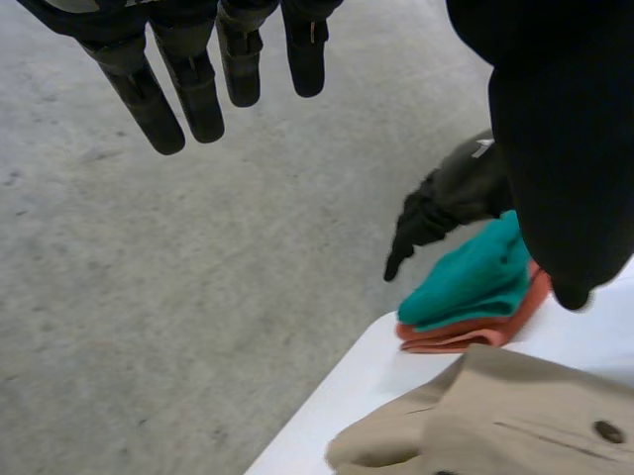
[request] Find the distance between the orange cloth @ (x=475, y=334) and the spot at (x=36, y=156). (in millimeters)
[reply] About 693 millimeters
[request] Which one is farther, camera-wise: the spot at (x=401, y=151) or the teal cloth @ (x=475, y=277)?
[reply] The spot at (x=401, y=151)
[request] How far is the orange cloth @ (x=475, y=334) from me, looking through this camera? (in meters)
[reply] About 0.492 meters
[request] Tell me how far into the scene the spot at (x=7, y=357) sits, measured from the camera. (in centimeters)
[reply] About 49.1 centimeters
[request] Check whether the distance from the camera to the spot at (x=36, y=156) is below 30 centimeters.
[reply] No
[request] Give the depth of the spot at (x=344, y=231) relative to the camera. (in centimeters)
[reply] About 95.1 centimeters
